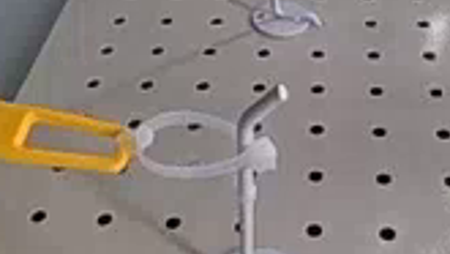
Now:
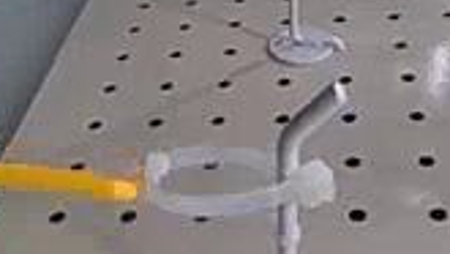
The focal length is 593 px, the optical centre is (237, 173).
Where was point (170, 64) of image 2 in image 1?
[161, 29]
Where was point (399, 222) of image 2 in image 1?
[350, 184]
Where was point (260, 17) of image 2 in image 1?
out of view
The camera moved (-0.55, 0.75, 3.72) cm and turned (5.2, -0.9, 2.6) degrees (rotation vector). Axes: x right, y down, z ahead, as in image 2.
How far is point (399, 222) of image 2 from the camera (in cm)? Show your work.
Same point in image 1: (350, 184)
Lens distortion: small
Corrected for the turn = (350, 184) rotated by (-5.2, 0.9, -2.6) degrees = (362, 233)
Shift in x = 362 - 399 = -37 px
Pixels from centre = 362 - 237 = 125 px
Depth = (focal length * move right - pixels from centre * move ahead) / shift = (593 * (-0.55) - 125 * 3.72) / (-37) = (-326.15 - 465) / (-37) = -791.15 / (-37) = 21.4 cm
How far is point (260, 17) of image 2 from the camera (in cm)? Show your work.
Same point in image 1: out of view, so can't triangulate
Depth: about 33.1 cm
